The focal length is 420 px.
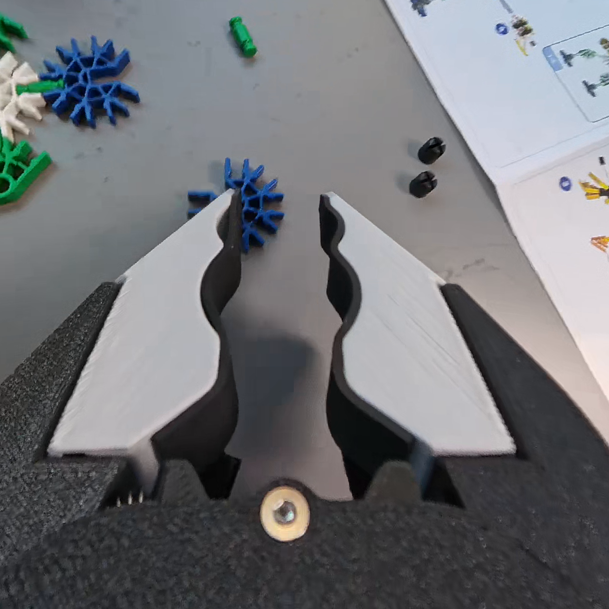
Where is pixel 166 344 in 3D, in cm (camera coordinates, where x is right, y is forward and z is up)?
(-2.6, 8.1, -0.7)

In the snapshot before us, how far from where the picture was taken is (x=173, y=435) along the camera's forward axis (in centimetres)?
6.8

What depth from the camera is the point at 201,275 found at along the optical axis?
96 millimetres

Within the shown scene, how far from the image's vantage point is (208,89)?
16.8 centimetres

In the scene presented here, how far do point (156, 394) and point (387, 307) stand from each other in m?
0.048

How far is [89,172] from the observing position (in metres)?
0.155

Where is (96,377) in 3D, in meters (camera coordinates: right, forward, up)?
(-0.036, 0.074, -0.012)

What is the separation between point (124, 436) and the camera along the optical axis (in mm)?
67

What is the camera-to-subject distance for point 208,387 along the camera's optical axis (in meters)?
0.073

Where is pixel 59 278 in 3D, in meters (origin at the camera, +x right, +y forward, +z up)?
(-0.090, 0.150, 0.010)

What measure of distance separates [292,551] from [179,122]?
0.160 m

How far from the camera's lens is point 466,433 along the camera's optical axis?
0.230ft

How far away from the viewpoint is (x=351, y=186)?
0.176 meters

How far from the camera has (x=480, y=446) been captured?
0.226 feet
